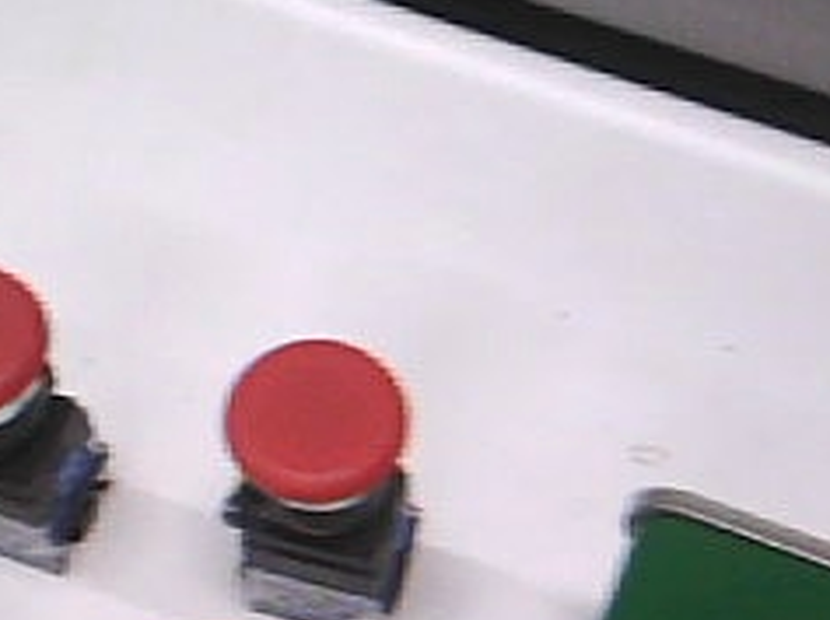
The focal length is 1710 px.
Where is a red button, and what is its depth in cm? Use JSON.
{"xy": [320, 415], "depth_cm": 34.6}
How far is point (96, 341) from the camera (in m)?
0.44
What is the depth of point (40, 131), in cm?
47.6
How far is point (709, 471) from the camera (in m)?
0.43
